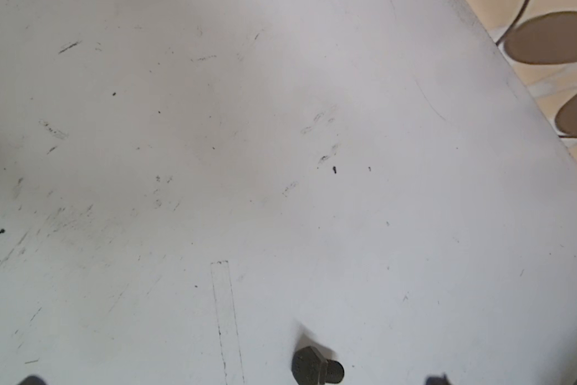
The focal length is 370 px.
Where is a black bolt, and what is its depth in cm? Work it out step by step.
Location: (313, 369)
Edge pixels: (291, 371), (336, 361)
Span in pixels = sqrt((336 - 291)^2 + (371 - 361)^2) = 46 px
Actual span: about 3.0 cm
Distance from the camera = focal length * actual span / span in pixels = 370 * 3.0 / 46 = 24.1 cm
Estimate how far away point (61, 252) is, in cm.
18.9
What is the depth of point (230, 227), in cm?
23.5
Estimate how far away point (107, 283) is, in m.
0.197
